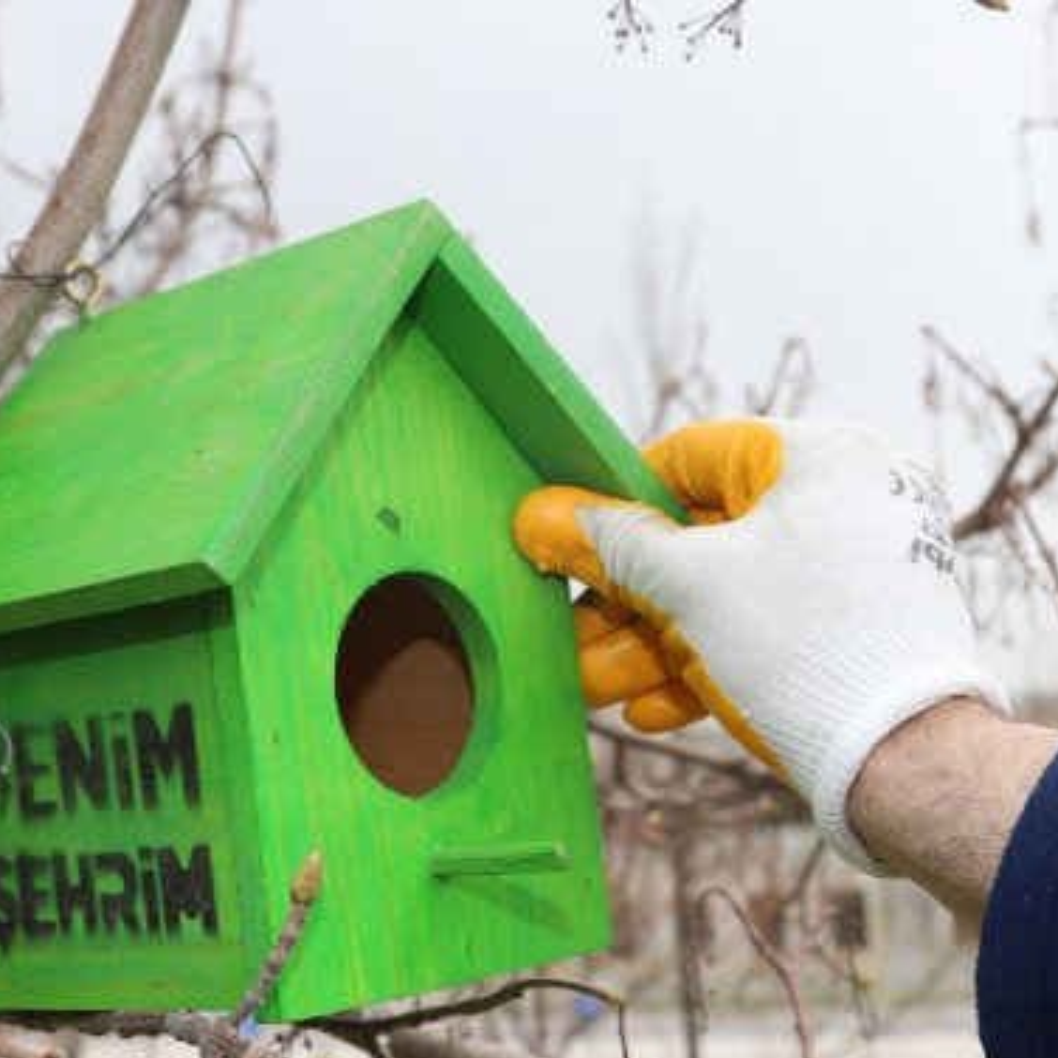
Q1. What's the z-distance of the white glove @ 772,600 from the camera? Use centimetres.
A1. 79.4 cm.

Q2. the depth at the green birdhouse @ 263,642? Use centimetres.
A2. 76.2 cm.

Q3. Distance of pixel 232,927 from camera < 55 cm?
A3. No.

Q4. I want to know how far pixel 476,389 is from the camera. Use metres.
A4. 0.852 m.

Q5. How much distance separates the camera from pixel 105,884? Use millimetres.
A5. 792 mm.

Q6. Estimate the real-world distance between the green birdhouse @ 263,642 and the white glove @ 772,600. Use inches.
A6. 5.7 in.

